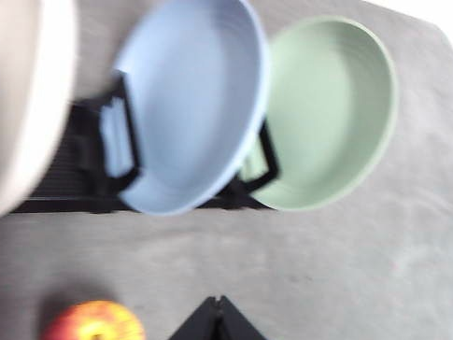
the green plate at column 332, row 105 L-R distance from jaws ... Right: 12 cm
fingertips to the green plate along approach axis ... 36 cm
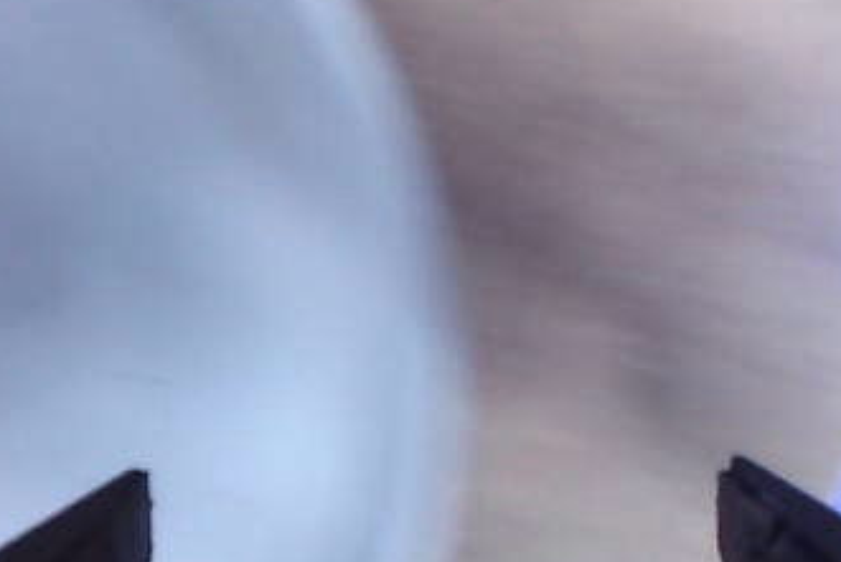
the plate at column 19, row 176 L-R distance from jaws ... Left: 6 cm
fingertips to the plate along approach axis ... 6 cm
